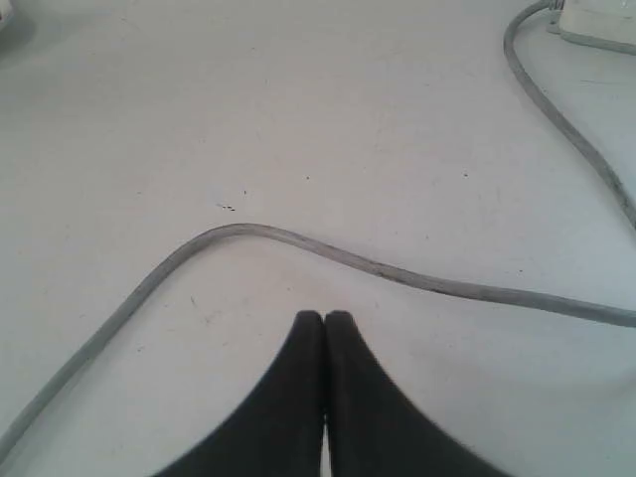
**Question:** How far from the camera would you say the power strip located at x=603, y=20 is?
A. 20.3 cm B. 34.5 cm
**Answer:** B.

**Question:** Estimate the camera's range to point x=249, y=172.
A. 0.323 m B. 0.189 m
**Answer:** A.

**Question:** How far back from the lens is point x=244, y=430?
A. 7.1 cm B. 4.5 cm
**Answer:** A.

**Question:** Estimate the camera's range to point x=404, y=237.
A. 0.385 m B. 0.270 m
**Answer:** B.

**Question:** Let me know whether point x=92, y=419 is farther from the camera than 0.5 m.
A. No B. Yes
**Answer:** A.

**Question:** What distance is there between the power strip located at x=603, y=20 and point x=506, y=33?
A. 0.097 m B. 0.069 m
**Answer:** B.

